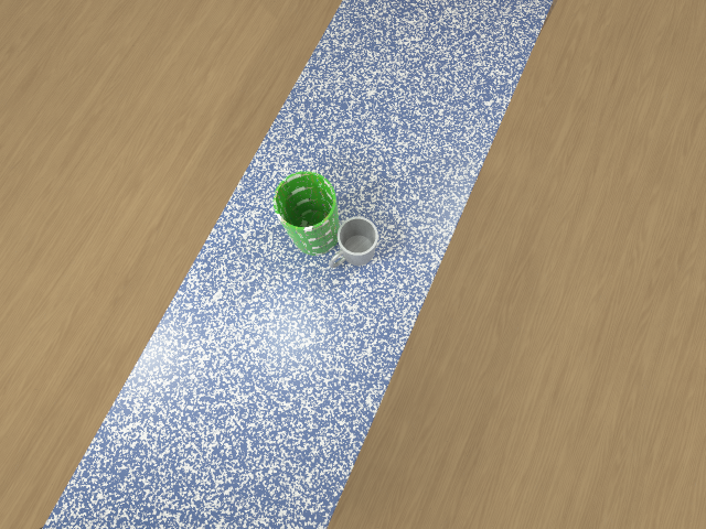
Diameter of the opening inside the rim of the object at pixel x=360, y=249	0.076 m
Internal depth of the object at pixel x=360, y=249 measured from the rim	0.101 m
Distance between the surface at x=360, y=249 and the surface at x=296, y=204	0.180 m
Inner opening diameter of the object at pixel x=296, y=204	0.111 m
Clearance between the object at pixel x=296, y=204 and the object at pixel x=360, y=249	0.007 m
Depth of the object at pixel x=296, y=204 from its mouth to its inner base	0.196 m
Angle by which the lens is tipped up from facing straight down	14°
